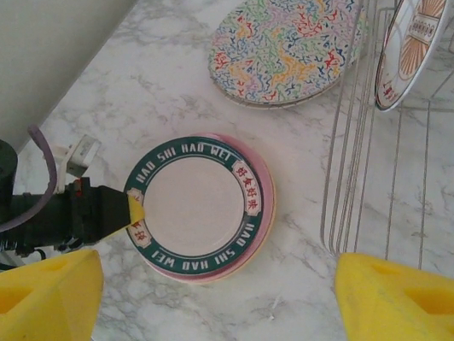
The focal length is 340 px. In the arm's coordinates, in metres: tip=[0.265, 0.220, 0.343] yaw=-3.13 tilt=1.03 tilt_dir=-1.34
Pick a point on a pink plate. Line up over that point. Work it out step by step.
Pink plate: pixel (257, 161)
Going straight down, the gripper lands at: (326, 329)
Error right in the image ≈ -0.054 m
Error up in the image ≈ 0.193 m
Image right, in the arm's axes = (cos(yaw), sin(yaw)) = (cos(-3.13), sin(-3.13)) = (-1.000, -0.012)
Image up, in the arm's axes = (-sin(yaw), cos(yaw)) = (0.012, -1.000)
Move = error right × image right + error up × image up = -0.054 × (-1.000, -0.012) + 0.193 × (0.012, -1.000) = (0.056, -0.192) m
Goal = tip + move = (0.265, 0.220) + (0.056, -0.192) = (0.321, 0.028) m
Length of the move = √(0.056² + (-0.192)²) = 0.200 m
Lined up before the move (within 0.02 m)? 0.200 ≥ 0.02, so no
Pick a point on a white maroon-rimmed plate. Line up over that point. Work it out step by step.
White maroon-rimmed plate: pixel (418, 22)
Going straight down, the gripper lands at: (326, 329)
Error right in the image ≈ 0.161 m
Error up in the image ≈ 0.297 m
Image right, in the arm's axes = (cos(yaw), sin(yaw)) = (cos(-3.13), sin(-3.13)) = (-1.000, -0.012)
Image up, in the arm's axes = (-sin(yaw), cos(yaw)) = (0.012, -1.000)
Move = error right × image right + error up × image up = 0.161 × (-1.000, -0.012) + 0.297 × (0.012, -1.000) = (-0.157, -0.299) m
Goal = tip + move = (0.265, 0.220) + (-0.157, -0.299) = (0.108, -0.079) m
Length of the move = √((-0.157)² + (-0.299)²) = 0.338 m
Lined up before the move (within 0.02 m)? 0.338 ≥ 0.02, so no
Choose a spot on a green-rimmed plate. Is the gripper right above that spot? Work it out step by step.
Green-rimmed plate: pixel (194, 185)
Going straight down, the gripper lands at: (326, 329)
Error right in the image ≈ -0.149 m
Error up in the image ≈ 0.182 m
Image right, in the arm's axes = (cos(yaw), sin(yaw)) = (cos(-3.13), sin(-3.13)) = (-1.000, -0.012)
Image up, in the arm's axes = (-sin(yaw), cos(yaw)) = (0.012, -1.000)
Move = error right × image right + error up × image up = -0.149 × (-1.000, -0.012) + 0.182 × (0.012, -1.000) = (0.151, -0.180) m
Goal = tip + move = (0.265, 0.220) + (0.151, -0.180) = (0.416, 0.040) m
Length of the move = √(0.151² + (-0.180)²) = 0.235 m
Lined up (within 0.02 m)? 0.235 ≥ 0.02, so no
